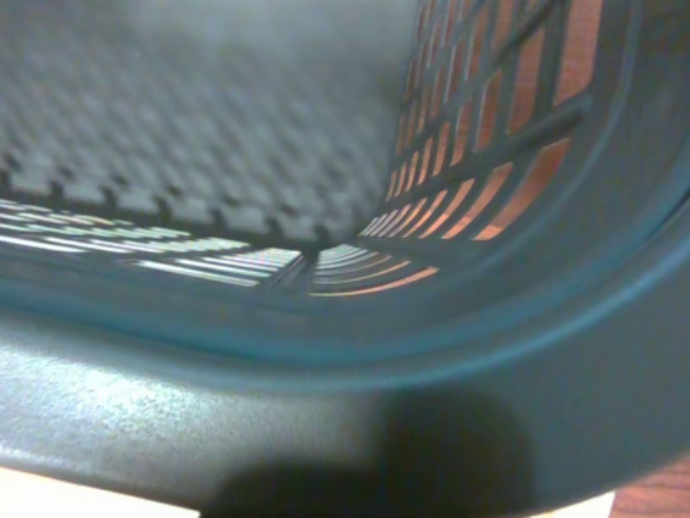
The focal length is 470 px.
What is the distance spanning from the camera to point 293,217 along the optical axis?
297 mm

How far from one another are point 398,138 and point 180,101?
14.5cm

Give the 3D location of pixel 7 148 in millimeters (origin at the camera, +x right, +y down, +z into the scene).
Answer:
(-222, -73, 295)

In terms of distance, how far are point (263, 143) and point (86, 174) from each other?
118mm

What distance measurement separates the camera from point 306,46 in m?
0.303

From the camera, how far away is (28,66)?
0.977 ft

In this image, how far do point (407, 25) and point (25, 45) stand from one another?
254 mm

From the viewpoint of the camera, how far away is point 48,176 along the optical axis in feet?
0.967

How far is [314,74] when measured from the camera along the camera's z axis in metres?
0.302

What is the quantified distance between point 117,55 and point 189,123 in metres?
0.068

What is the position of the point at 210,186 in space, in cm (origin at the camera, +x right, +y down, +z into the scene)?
(-8.7, -4.7, 29.7)

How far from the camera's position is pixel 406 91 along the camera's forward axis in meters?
0.304

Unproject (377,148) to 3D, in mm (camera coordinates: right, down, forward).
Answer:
(20, -71, 301)

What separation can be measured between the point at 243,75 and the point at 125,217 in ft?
0.394

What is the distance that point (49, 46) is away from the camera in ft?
0.980

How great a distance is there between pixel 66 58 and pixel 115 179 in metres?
0.089

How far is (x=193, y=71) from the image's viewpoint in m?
0.301

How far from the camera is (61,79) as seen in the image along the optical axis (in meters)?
0.298
